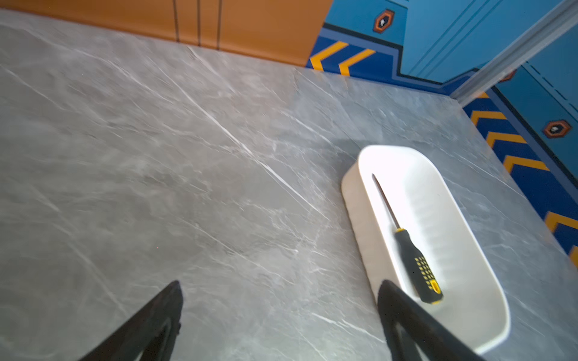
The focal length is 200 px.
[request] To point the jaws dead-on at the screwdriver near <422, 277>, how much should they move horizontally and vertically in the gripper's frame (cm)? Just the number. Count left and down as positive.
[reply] -18.7, 15.0
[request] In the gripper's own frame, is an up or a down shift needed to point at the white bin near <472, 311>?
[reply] down
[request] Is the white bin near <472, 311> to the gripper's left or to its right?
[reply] right
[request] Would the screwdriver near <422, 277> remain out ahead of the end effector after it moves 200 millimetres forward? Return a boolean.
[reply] false
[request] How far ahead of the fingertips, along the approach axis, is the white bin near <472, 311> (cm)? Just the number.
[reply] 10.7
